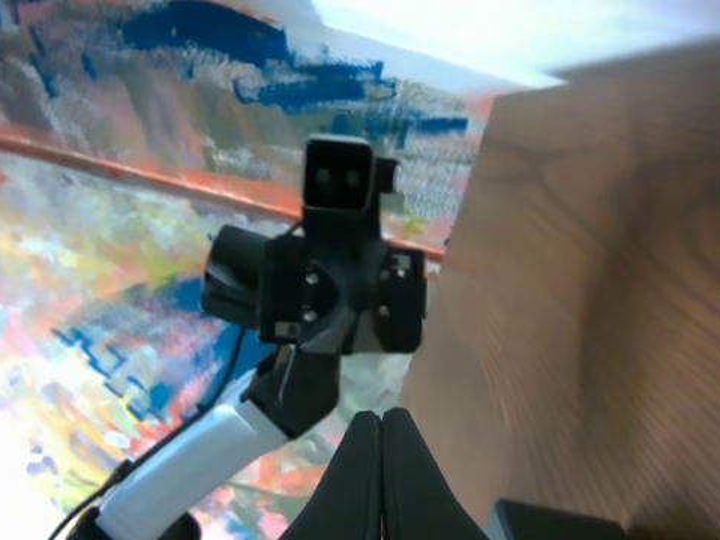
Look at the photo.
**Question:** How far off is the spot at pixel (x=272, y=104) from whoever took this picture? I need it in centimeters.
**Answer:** about 109.6 cm

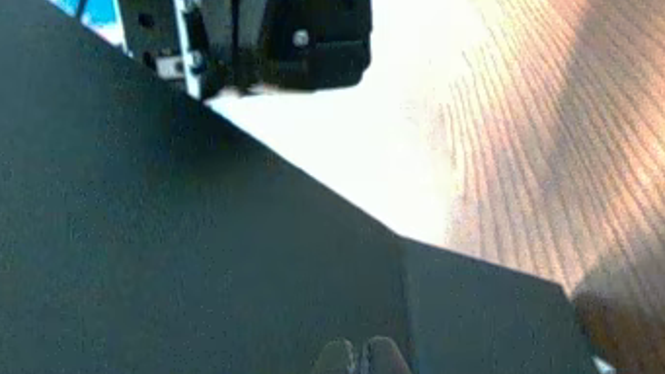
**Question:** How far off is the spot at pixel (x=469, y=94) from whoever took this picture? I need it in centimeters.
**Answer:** about 50.0 cm

